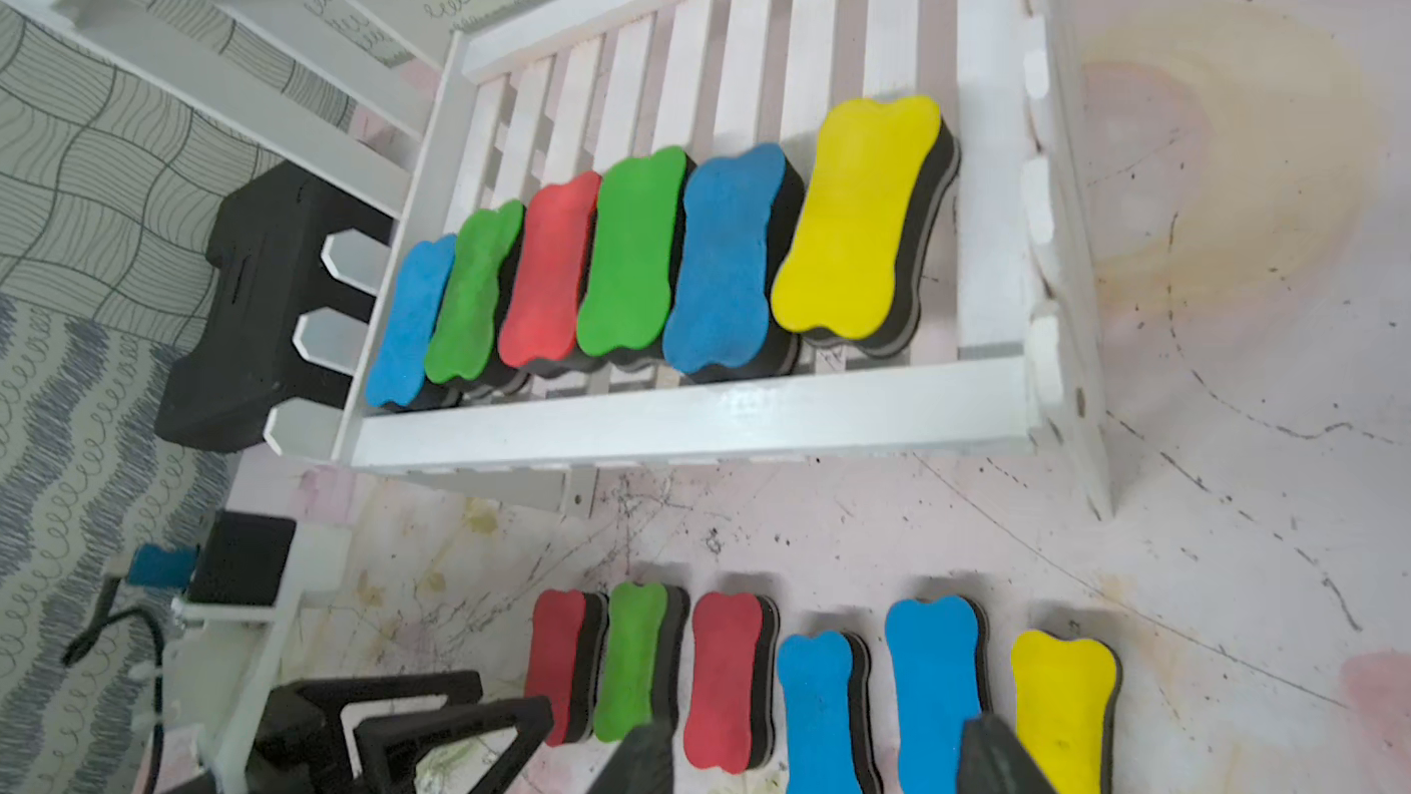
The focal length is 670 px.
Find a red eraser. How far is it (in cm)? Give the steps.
Position in the image: (546, 299)
Endpoints: (536, 364), (559, 185)
Size in the image = √((559 − 536)² + (364 − 185)²) = 180 px
Physical size ≈ 6.7 cm
Distance from the camera = focal length × physical size ÷ size in the image = 670 × 6.7 ÷ 180 = 24.9 cm
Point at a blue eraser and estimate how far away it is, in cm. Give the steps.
Position in the image: (933, 633)
Endpoints: (898, 705), (983, 698)
Size in the image = √((983 − 898)² + (705 − 698)²) = 85 px
Physical size ≈ 3.4 cm
Distance from the camera = focal length × physical size ÷ size in the image = 670 × 3.4 ÷ 85 = 26.8 cm
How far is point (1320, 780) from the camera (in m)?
0.223
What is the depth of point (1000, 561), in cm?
29.0
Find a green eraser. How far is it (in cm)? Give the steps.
Position in the image: (646, 608)
Endpoints: (604, 660), (676, 667)
Size in the image = √((676 − 604)² + (667 − 660)²) = 72 px
Physical size ≈ 3.8 cm
Distance from the camera = focal length × physical size ÷ size in the image = 670 × 3.8 ÷ 72 = 35.4 cm
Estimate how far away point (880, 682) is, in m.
0.297
